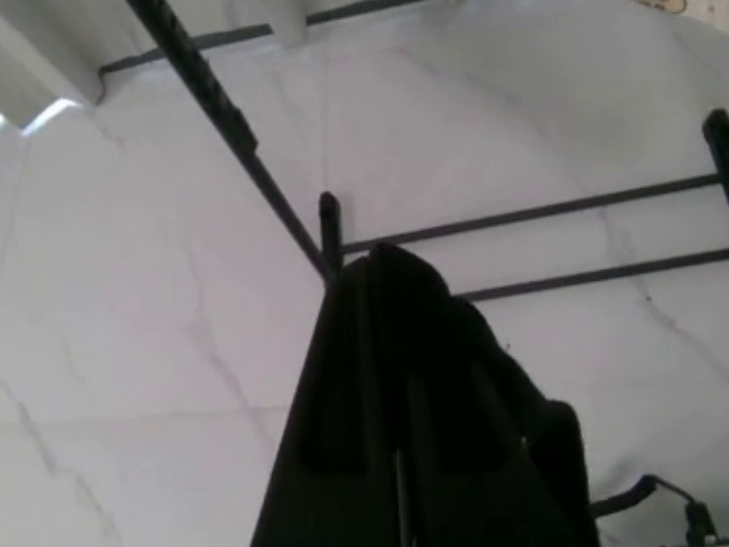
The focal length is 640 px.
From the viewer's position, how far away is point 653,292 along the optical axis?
1.069 m

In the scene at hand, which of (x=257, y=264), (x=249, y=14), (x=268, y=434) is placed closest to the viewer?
(x=268, y=434)

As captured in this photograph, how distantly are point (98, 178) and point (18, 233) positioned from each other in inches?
9.02

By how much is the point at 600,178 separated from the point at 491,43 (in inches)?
15.13

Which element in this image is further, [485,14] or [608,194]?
[485,14]

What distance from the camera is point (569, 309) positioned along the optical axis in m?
1.089

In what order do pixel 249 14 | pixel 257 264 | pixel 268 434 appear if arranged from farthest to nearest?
1. pixel 249 14
2. pixel 257 264
3. pixel 268 434

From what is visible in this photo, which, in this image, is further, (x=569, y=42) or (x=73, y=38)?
(x=73, y=38)

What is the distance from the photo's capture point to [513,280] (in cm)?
113.2

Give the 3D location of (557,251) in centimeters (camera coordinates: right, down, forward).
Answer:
(33.4, -3.8, 113.4)

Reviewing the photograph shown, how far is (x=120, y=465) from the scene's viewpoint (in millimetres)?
1153

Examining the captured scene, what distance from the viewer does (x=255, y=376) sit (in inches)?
46.00

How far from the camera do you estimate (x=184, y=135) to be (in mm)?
1434

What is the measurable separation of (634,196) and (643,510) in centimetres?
52.3

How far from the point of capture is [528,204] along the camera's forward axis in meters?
1.183

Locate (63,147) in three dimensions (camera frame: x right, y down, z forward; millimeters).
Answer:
(-736, -308, 1504)

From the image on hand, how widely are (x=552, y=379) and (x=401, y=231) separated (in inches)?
15.08

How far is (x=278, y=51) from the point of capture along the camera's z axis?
1468 millimetres

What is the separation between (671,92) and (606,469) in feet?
2.285

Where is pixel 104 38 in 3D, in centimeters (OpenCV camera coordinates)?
(-62.6, -56.6, 149.2)

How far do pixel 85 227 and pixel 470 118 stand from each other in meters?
0.870

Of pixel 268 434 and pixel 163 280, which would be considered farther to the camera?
pixel 163 280

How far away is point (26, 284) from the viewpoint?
53.83 inches
